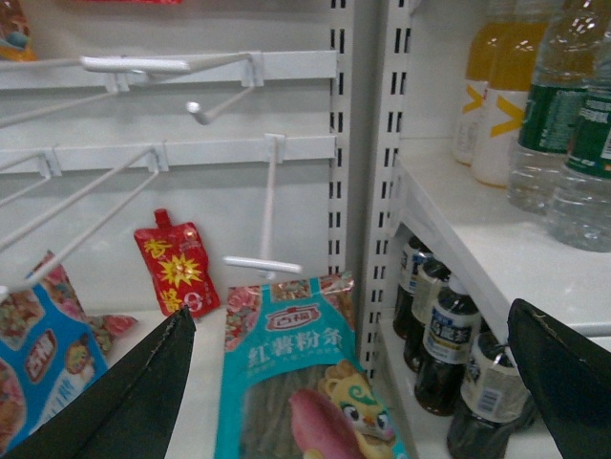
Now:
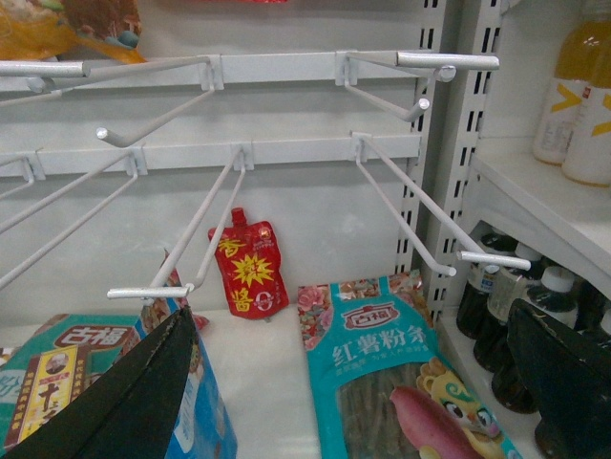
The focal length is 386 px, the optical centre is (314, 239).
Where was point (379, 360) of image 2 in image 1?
[289, 361]
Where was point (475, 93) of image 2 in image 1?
[392, 93]
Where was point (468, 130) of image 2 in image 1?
[389, 131]
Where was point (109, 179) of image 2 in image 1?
[22, 180]
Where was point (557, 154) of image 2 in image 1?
[469, 155]
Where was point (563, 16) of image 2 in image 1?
[473, 19]
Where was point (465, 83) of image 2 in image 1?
[381, 84]
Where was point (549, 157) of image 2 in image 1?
[464, 158]
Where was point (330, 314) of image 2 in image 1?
[257, 315]
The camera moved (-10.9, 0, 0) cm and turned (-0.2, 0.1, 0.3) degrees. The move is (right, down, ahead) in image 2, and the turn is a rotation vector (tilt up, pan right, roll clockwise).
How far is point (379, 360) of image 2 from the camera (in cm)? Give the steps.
In image 1: (289, 361)
Lens distortion: small
With the camera's turn undone = (289, 361) rotated by (0.2, -0.1, -0.3) degrees = (289, 360)
Disparity in x = 289 - 379 = -90 px
Pixels from centre = 289 - 314 = -25 px
Depth = (focal length * move right - pixels from centre * move ahead) / disparity = (386 * (-10.9) - (-25) * 0) / (-90) = (-4207.4 - 0) / (-90) = -4207.4 / (-90) = 46.7 cm
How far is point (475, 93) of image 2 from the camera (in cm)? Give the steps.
In image 1: (392, 93)
Lens distortion: small
With the camera's turn undone = (392, 93) rotated by (0.2, -0.1, -0.3) degrees = (391, 91)
Disparity in x = 391 - 475 = -84 px
Pixels from centre = 391 - 314 = 77 px
Depth = (focal length * move right - pixels from centre * move ahead) / disparity = (386 * (-10.9) - 77 * 0) / (-84) = (-4207.4 - 0) / (-84) = -4207.4 / (-84) = 50.1 cm
